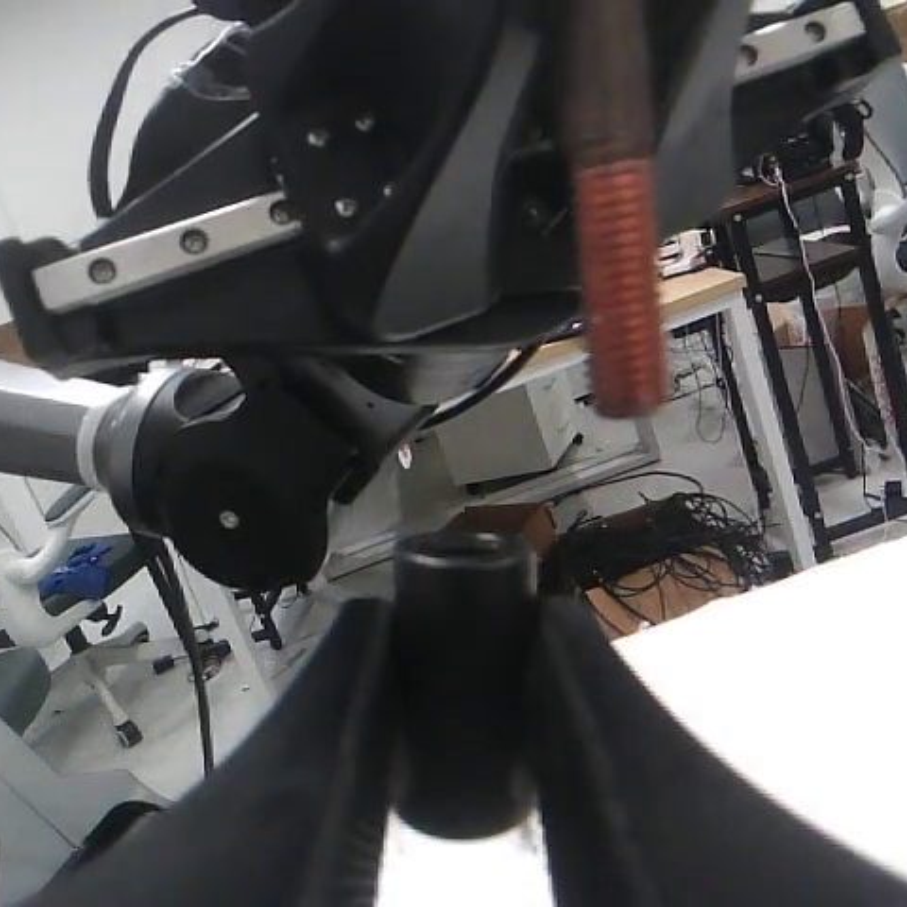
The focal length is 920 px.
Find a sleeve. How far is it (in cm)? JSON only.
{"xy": [462, 758], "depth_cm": 10.6}
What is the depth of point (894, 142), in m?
2.317
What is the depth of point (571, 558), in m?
2.160
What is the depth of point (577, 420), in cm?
347.5
